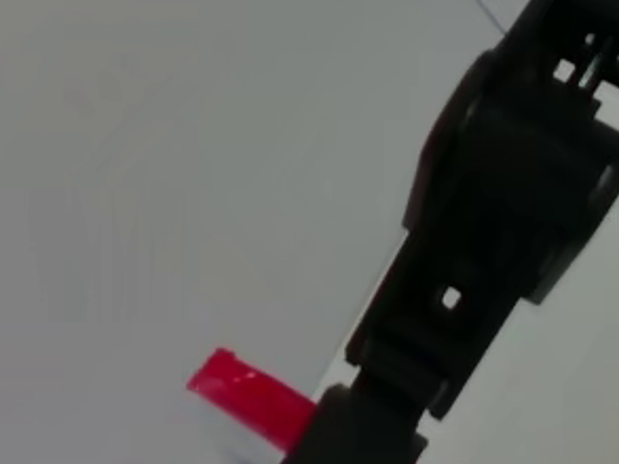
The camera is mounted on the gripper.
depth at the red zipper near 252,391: 8.2 inches
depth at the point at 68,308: 17.6 inches
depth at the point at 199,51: 19.9 inches
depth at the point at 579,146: 6.6 inches
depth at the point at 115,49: 18.8 inches
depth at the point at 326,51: 21.7 inches
